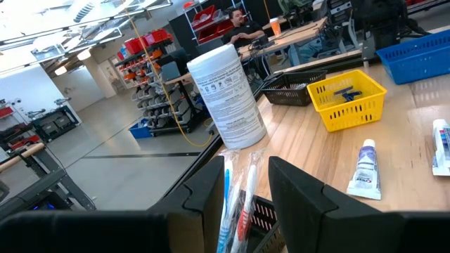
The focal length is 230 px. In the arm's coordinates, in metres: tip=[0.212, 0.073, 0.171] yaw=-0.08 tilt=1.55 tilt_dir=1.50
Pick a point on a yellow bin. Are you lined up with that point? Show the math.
Yellow bin: pixel (344, 115)
Spot straight below the gripper: below the image
Offset right in the image ≈ 0.163 m
Offset up in the image ≈ 0.289 m
Image right, in the arm's axes = (cos(yaw), sin(yaw)) = (cos(-0.08), sin(-0.08)) = (0.997, -0.080)
Image up, in the arm's axes = (-sin(yaw), cos(yaw)) = (0.080, 0.997)
Move = offset right × image right + offset up × image up = 0.163 × (0.997, -0.080) + 0.289 × (0.080, 0.997) = (0.186, 0.275) m
New position = tip + move = (0.212, 0.073) + (0.186, 0.275) = (0.398, 0.348) m
Distance to move = √(0.186² + 0.275²) = 0.332 m
Lined up (within 0.02 m)? 0.332 ≥ 0.02, so no
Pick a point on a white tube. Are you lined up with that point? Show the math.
White tube: pixel (363, 187)
Spot straight below the gripper: below the image
Offset right in the image ≈ 0.112 m
Offset up in the image ≈ 0.147 m
Image right, in the arm's axes = (cos(yaw), sin(yaw)) = (cos(-0.08), sin(-0.08)) = (0.997, -0.080)
Image up, in the arm's axes = (-sin(yaw), cos(yaw)) = (0.080, 0.997)
Move = offset right × image right + offset up × image up = 0.112 × (0.997, -0.080) + 0.147 × (0.080, 0.997) = (0.123, 0.138) m
New position = tip + move = (0.212, 0.073) + (0.123, 0.138) = (0.335, 0.211) m
Distance to move = √(0.123² + 0.138²) = 0.185 m
Lined up (within 0.02 m)? 0.185 ≥ 0.02, so no
